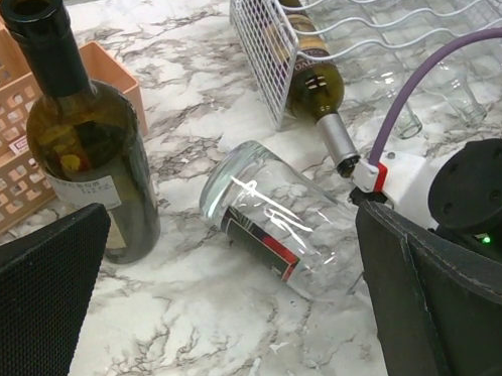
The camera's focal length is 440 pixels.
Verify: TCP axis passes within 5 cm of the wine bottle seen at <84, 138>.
Nope.
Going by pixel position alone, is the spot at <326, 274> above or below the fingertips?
Below.
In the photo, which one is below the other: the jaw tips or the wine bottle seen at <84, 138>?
The jaw tips.
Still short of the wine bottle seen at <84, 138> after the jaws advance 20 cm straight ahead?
Nope.
